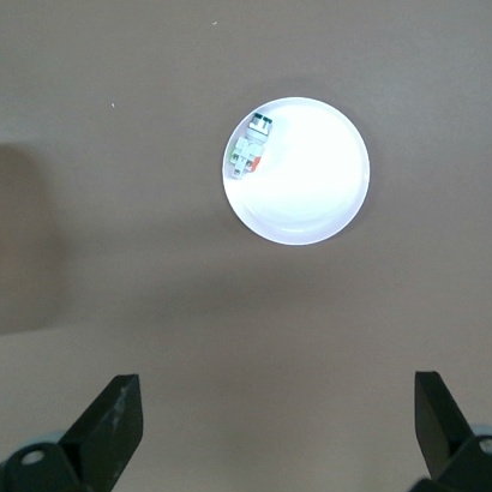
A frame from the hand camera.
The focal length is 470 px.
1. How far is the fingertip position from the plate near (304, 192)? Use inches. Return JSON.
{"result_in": 17.4}
